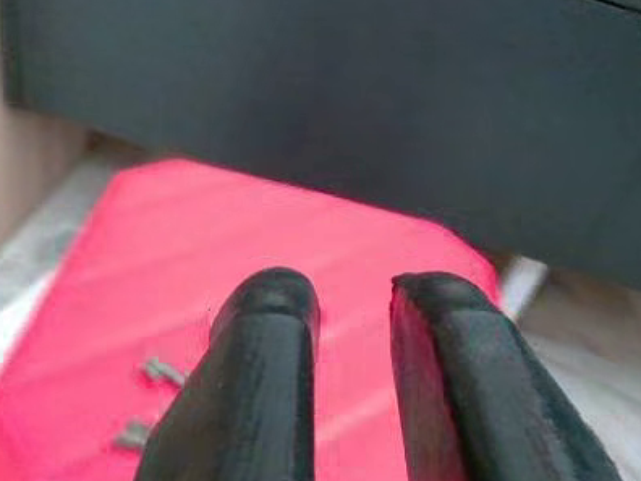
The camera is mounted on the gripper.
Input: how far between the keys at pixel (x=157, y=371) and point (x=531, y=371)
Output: 260 mm
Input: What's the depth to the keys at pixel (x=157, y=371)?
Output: 304 mm
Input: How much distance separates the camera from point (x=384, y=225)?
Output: 453 mm
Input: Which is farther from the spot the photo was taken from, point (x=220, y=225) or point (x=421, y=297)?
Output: Point (x=220, y=225)
